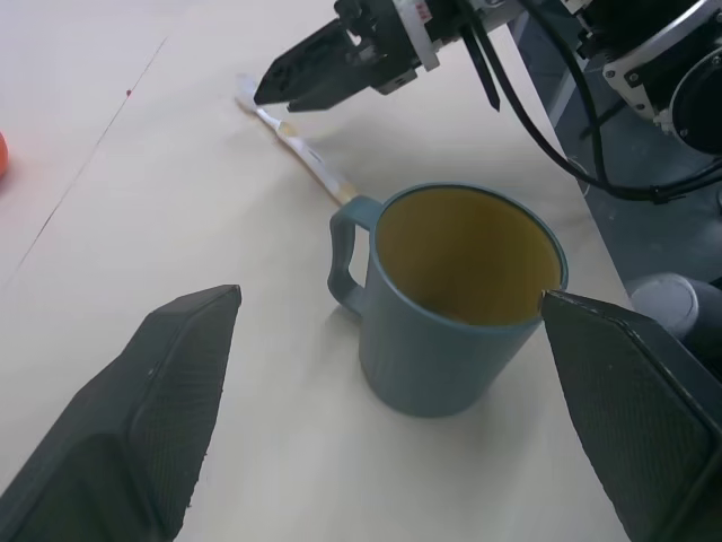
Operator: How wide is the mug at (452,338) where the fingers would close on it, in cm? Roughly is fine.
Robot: Approx. 9 centimeters
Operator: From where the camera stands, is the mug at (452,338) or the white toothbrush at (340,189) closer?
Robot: The mug
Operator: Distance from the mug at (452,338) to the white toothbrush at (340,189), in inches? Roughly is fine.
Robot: Approx. 7 inches
